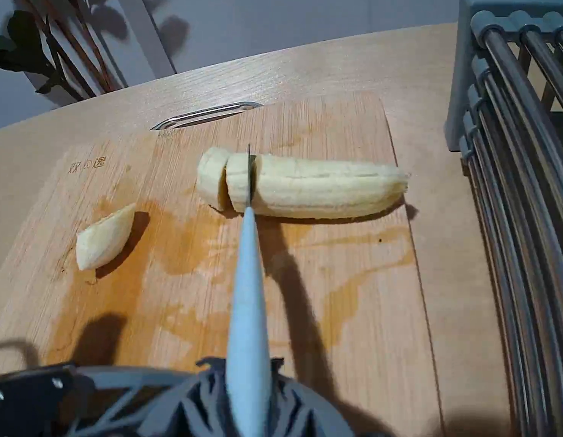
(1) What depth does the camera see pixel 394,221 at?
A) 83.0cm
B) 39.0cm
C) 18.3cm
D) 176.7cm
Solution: C
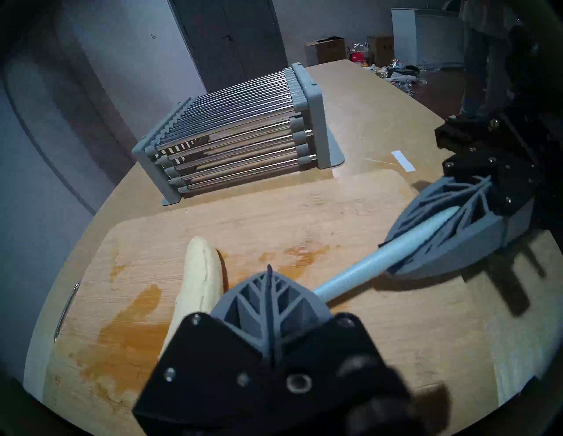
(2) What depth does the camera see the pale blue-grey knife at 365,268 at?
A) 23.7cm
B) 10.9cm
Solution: B
